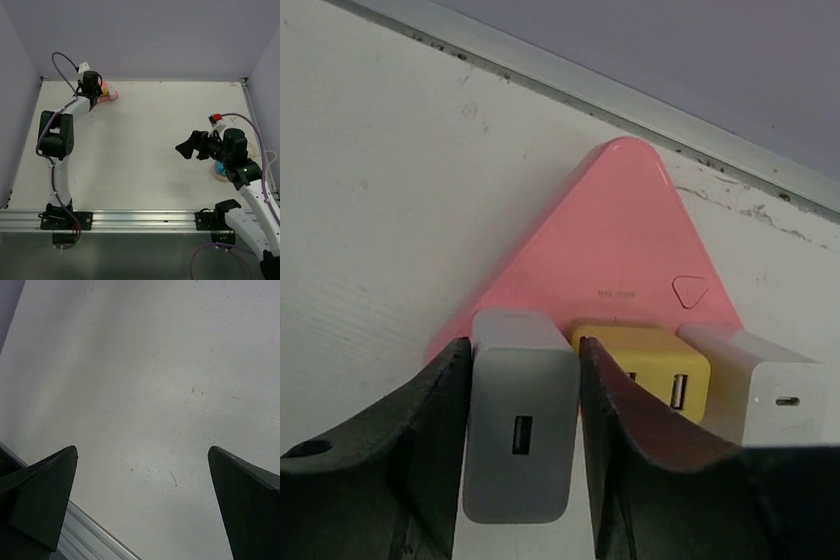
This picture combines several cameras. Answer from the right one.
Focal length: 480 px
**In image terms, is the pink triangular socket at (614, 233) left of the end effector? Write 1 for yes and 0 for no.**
0

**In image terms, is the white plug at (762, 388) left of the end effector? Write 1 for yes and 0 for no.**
0

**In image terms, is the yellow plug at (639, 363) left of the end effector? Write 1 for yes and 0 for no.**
0

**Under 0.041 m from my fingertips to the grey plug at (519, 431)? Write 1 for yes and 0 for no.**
1

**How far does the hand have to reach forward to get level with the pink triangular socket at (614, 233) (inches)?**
2.7 in

